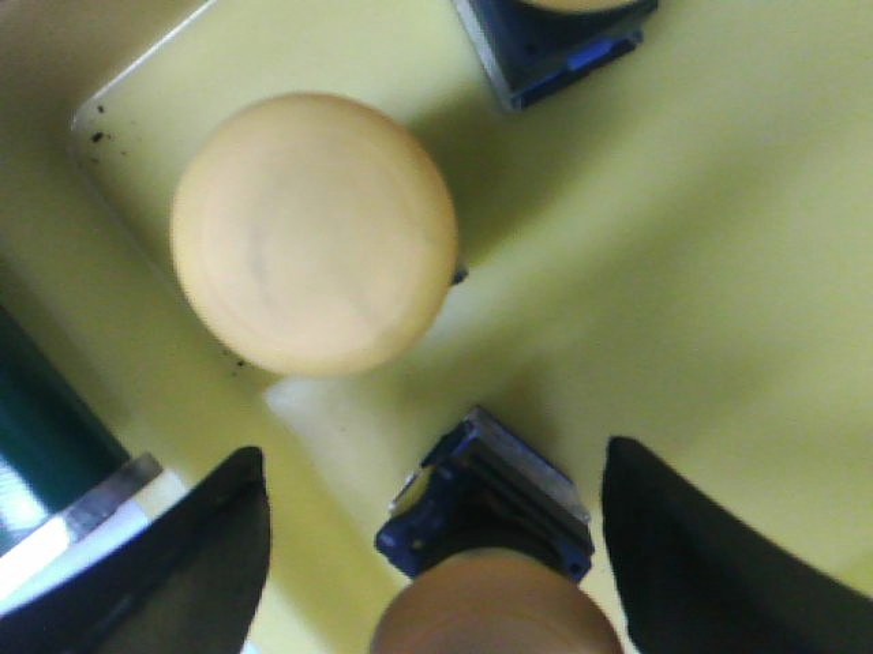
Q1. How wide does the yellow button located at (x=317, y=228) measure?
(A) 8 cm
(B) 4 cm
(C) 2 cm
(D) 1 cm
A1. B

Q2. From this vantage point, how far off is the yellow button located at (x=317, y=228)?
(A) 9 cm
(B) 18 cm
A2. A

